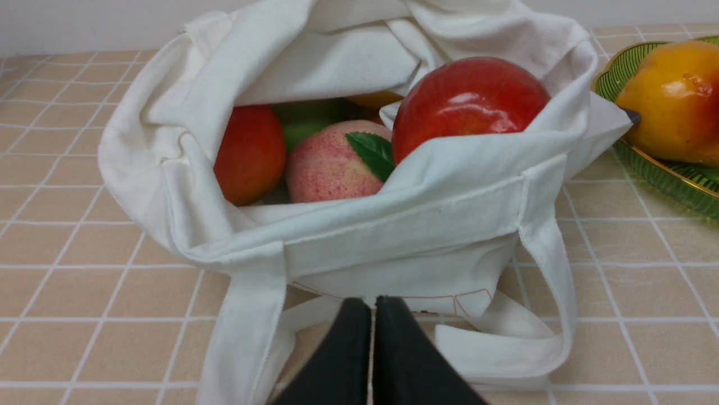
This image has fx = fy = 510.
nearer item, the spot at pixel 609,151 vs the spot at pixel 219,239: The spot at pixel 219,239.
the spot at pixel 567,58 depth estimate: 0.24 meters.
depth separation the spot at pixel 409,363 to the spot at pixel 33,106: 0.38 meters.
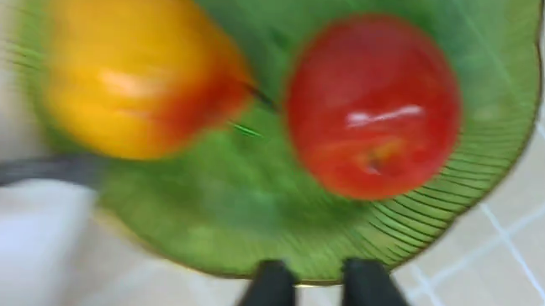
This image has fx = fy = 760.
nearer item, the spot at pixel 368,279 vs the spot at pixel 7,234: The spot at pixel 368,279.
the spot at pixel 177,302 depth estimate: 0.36 meters.
depth separation the spot at pixel 2,260 to the spot at pixel 531,182: 0.07 meters.
